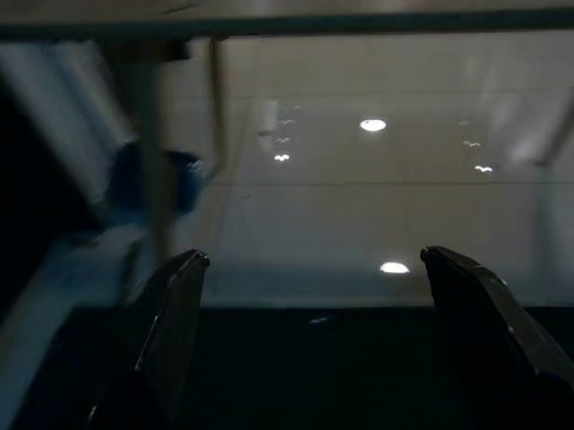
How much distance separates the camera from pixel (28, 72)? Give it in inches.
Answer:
Approximately 34.3 in
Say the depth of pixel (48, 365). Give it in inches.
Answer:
Approximately 33.7 in
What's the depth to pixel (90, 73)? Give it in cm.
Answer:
Approximately 105.1 cm
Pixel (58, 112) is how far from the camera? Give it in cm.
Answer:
Approximately 94.4 cm
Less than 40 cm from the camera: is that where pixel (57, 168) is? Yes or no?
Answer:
No
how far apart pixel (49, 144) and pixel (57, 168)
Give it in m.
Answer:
Approximately 0.069 m
